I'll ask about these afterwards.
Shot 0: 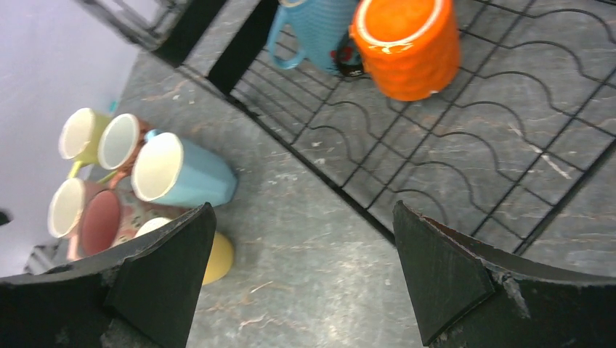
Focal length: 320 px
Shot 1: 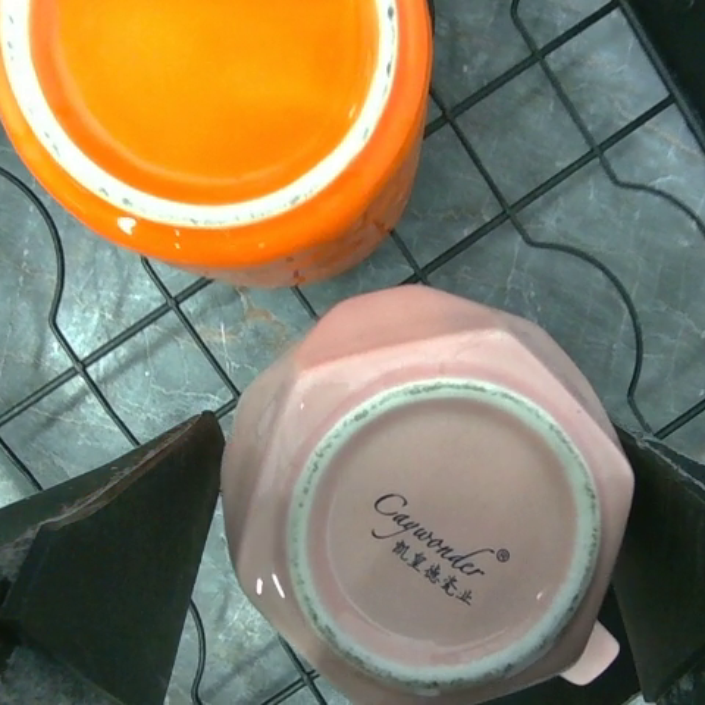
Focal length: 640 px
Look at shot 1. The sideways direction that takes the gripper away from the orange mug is right.
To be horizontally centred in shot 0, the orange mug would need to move left.
